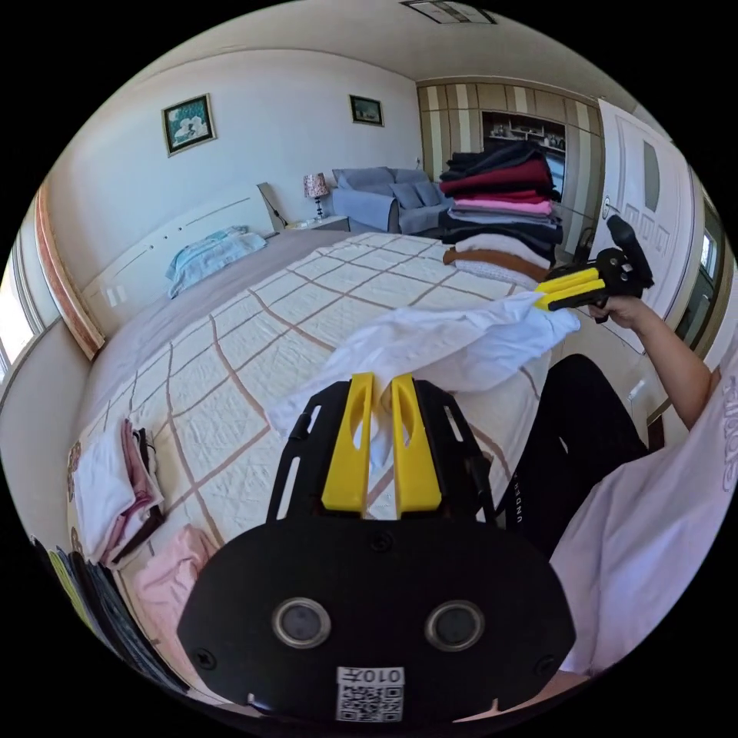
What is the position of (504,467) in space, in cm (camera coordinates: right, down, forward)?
(20.8, 14.3, 28.4)

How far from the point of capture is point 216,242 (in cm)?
119.2

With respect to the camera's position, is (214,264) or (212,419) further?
(214,264)

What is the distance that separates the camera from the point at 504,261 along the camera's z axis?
53.4 cm

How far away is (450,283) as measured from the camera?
0.586 m

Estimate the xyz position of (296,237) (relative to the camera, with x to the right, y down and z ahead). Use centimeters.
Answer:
(-54.6, -100.2, 130.6)

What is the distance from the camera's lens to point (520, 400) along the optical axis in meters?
0.333

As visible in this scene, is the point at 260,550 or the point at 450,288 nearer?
the point at 260,550

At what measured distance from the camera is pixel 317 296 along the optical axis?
24.11 inches

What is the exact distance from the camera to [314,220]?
1.890 metres

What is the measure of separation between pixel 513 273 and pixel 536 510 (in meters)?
0.637

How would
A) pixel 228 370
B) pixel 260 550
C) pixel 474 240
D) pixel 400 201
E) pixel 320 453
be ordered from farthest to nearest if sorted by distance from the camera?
pixel 400 201 → pixel 474 240 → pixel 228 370 → pixel 320 453 → pixel 260 550

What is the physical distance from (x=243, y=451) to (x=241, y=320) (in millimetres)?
456

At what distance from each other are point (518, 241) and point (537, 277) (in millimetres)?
124

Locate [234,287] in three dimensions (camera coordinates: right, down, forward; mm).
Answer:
(-642, -416, 831)

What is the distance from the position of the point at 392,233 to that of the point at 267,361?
6.342ft

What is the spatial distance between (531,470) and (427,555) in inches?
17.52

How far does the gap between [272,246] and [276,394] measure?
1.376 meters

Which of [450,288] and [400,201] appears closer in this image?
[450,288]

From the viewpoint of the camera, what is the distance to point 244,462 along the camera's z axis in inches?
11.62

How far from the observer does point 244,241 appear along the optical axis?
1.286 m

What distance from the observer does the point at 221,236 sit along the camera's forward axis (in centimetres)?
125.8

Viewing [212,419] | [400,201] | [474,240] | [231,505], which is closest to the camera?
[231,505]
